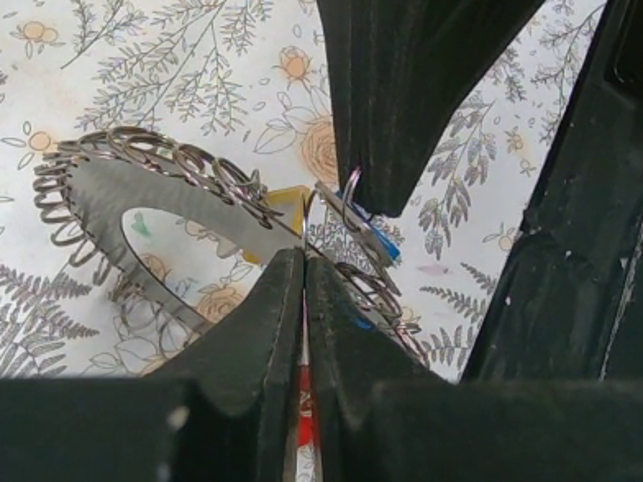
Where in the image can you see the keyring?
(151, 220)

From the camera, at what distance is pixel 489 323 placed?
1.098ft

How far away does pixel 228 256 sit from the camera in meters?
0.303

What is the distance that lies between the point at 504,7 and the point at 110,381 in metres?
0.130

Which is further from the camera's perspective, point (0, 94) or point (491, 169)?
point (491, 169)

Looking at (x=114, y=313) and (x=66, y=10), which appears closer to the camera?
(x=114, y=313)

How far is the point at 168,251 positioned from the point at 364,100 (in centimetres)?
18.9

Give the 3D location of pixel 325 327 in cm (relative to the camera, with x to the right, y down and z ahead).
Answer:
(0.1, 1.3, 9.9)

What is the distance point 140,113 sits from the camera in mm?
312

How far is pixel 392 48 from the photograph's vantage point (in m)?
0.119

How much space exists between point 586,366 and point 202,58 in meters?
0.258

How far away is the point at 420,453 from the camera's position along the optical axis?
0.105 ft

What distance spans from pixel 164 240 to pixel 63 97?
0.284 feet

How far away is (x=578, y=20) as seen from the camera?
41.7 cm

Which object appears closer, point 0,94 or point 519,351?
point 0,94

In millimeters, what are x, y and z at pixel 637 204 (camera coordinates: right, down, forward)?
(189, -22, 385)

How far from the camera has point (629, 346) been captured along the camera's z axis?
13.93 inches

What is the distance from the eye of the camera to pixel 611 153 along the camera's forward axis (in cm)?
39.1
